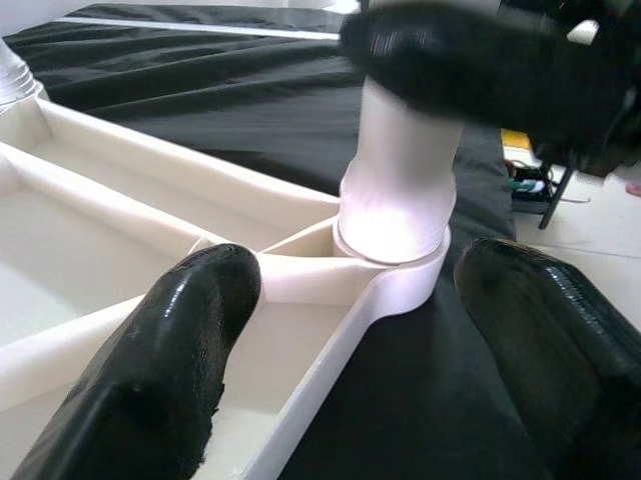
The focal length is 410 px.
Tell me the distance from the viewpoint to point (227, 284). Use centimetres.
Point (227, 284) sits about 8.4 cm away.
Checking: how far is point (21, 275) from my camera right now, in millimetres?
Approximately 222 mm.
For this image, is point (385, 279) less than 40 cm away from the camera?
yes
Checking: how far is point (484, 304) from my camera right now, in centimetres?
Around 9.0 cm.
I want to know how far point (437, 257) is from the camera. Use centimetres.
Estimated at 20.3 cm.
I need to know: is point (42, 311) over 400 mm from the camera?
no
